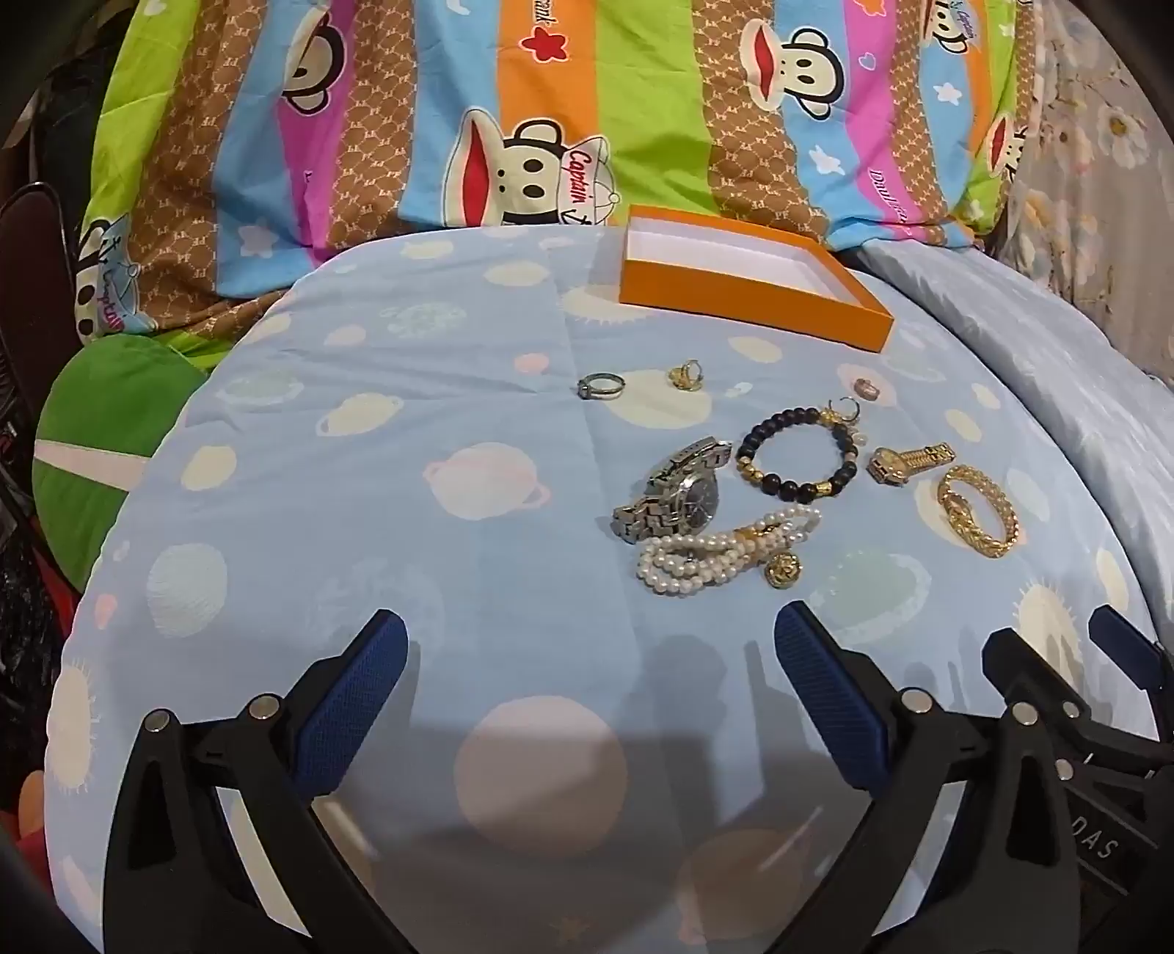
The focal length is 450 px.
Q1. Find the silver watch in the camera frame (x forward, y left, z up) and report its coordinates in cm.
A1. (15.4, -3.2, -0.9)

